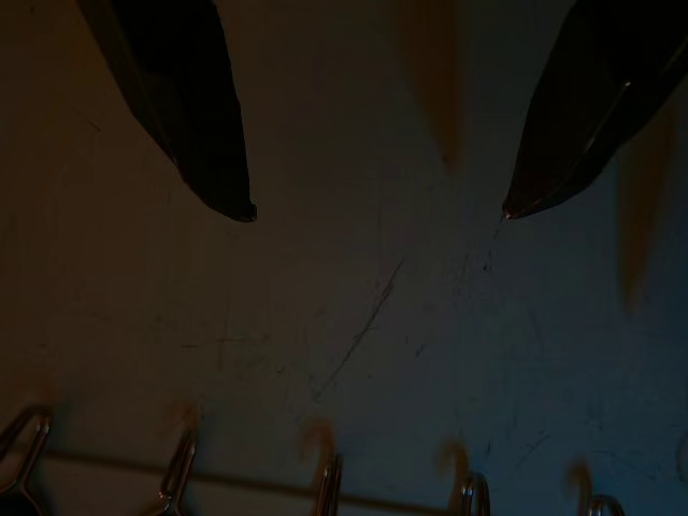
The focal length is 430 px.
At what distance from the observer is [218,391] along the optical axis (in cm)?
14.1

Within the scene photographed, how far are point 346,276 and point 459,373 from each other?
51 mm

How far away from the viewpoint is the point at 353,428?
0.474ft

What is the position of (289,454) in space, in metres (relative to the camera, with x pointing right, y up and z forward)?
(-0.018, -0.064, 0.145)

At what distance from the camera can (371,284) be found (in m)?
0.135

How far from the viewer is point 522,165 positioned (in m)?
0.100

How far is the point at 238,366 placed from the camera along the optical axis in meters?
0.140

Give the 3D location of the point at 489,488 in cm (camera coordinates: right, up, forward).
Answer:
(5.2, -7.9, 15.1)

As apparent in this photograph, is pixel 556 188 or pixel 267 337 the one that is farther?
pixel 267 337

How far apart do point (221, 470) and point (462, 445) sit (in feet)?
0.272

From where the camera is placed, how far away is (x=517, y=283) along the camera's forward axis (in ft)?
0.444

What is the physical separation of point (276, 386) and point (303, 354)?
0.014m

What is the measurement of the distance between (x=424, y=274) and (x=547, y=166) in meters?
0.054

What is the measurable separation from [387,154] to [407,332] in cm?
5.7

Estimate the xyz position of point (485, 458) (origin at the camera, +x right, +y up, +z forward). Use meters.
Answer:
(0.050, -0.067, 0.149)

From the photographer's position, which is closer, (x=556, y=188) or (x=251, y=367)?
(x=556, y=188)

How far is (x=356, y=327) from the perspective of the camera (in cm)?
13.8

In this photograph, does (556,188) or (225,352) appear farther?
(225,352)

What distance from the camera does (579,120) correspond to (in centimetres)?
7.7

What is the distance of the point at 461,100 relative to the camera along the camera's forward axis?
0.117 metres

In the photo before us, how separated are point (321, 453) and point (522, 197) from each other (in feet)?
0.343
